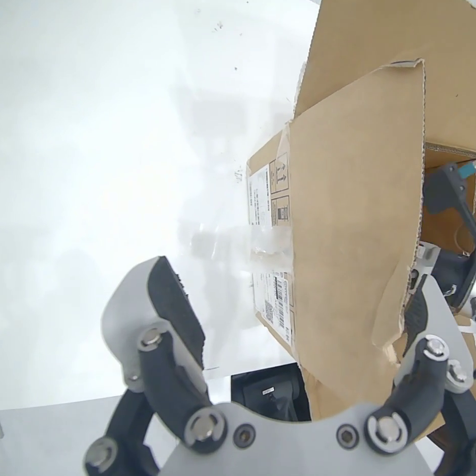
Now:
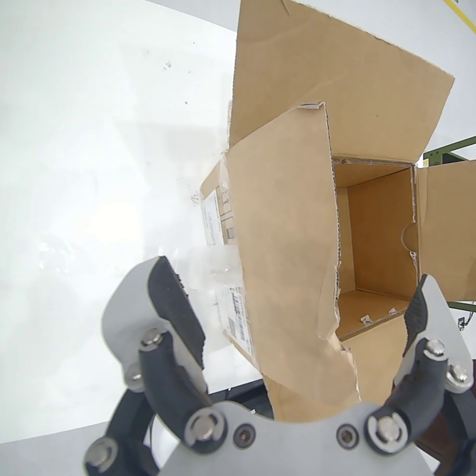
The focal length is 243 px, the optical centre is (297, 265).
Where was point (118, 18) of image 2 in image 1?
out of view
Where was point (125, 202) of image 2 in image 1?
[170, 175]
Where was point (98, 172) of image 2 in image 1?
[145, 142]
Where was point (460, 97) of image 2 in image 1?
out of view
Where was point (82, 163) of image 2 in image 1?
[129, 131]
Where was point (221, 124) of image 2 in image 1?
[271, 95]
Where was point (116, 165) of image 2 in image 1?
[163, 135]
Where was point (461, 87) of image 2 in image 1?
out of view
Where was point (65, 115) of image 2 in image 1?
[113, 78]
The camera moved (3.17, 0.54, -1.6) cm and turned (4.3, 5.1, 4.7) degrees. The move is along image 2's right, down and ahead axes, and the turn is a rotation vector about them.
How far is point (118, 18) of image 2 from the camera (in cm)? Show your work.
Match in image 1: out of view, so can't triangulate
Depth by eye: about 29.6 cm
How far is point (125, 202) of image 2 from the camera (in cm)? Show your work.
Match in image 1: (170, 175)
Lens distortion: too large to triangulate
Depth by eye: about 31.7 cm
